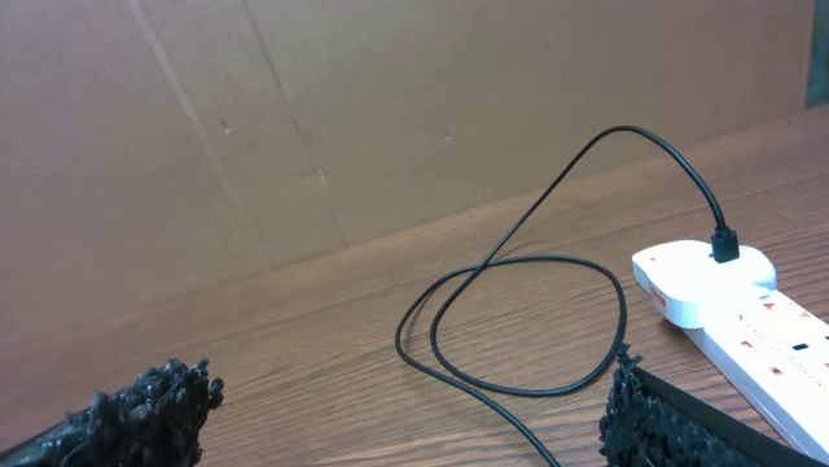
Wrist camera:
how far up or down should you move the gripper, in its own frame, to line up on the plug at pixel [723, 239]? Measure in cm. down 5.4
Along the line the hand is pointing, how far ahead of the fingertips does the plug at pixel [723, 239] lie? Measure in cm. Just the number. 19.1
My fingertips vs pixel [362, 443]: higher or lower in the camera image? higher
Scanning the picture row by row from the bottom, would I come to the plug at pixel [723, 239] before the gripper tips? no
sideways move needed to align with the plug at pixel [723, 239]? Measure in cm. right 21.6
